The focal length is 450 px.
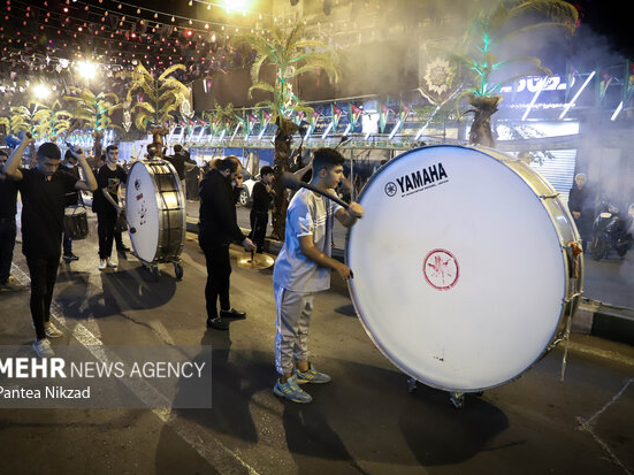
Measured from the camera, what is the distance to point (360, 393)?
4.20 metres

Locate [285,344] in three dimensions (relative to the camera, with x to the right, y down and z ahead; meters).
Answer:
(-0.28, 0.96, 4.02)

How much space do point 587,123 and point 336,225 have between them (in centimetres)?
879

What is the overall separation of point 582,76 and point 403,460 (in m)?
15.4

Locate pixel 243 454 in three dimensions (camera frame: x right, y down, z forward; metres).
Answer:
(-0.54, 1.58, 3.28)

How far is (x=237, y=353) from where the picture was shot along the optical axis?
5031mm

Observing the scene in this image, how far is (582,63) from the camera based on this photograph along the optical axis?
48.0ft

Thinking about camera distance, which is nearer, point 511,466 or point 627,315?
point 511,466

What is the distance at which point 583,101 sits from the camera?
1468 cm

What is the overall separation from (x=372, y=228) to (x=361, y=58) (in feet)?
58.0

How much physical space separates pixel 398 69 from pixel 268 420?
16.6m

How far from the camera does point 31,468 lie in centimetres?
309

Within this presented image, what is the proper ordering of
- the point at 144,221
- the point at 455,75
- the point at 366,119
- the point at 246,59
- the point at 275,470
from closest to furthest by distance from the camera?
the point at 275,470 → the point at 144,221 → the point at 455,75 → the point at 366,119 → the point at 246,59

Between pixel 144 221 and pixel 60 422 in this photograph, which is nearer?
pixel 60 422

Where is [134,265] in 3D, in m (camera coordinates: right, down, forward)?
(-3.67, 0.55, 9.00)

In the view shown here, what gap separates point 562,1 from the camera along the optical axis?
27.8 ft

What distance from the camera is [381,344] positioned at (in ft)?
12.5

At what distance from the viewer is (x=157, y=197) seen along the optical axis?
284 inches

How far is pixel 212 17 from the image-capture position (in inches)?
840

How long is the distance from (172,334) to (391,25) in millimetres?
18816

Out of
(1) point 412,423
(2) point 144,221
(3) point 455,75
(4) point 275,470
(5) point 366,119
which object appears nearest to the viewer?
(4) point 275,470

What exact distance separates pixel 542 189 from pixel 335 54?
438 inches

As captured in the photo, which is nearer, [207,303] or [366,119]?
[207,303]
